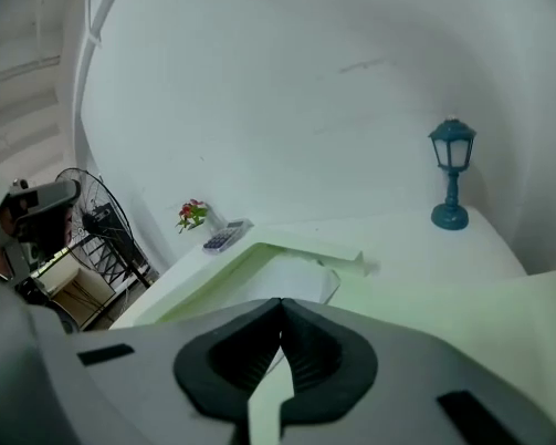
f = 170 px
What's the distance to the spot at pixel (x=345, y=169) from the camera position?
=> 332mm
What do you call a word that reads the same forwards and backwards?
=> A palindrome
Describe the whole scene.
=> A gripper with black fingers reaches over a pale table set against a white wall. On the table are a shallow, pale green tray-like object, a calculator-like device with buttons, a small plant with red flowers and a teal lantern. A black fan and part of some dark equipment are visible on the left.
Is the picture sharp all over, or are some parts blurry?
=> Some parts are blurry, especially the gripper close to the camera.
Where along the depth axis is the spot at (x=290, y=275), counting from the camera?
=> 282mm
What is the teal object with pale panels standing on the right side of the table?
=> A small lantern-style lamp
